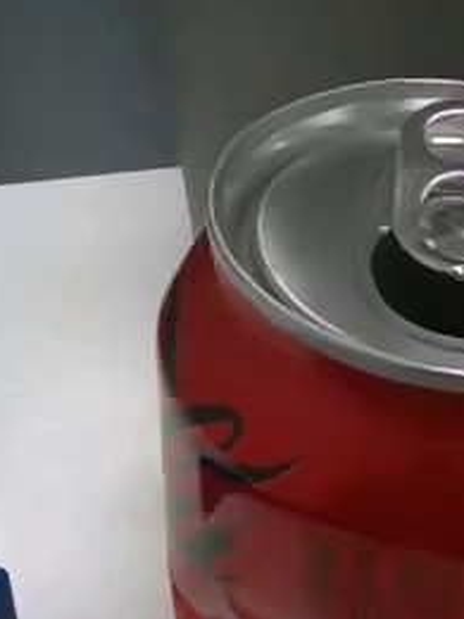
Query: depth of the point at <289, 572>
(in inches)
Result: 3.7 inches
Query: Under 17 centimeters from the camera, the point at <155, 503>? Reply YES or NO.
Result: NO
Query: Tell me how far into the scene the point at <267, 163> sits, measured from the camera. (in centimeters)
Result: 10.3 centimeters
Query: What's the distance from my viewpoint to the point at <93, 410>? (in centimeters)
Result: 24.4 centimeters
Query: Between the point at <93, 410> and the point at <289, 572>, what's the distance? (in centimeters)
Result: 15.4 centimeters
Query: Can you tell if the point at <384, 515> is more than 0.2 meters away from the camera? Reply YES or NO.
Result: NO
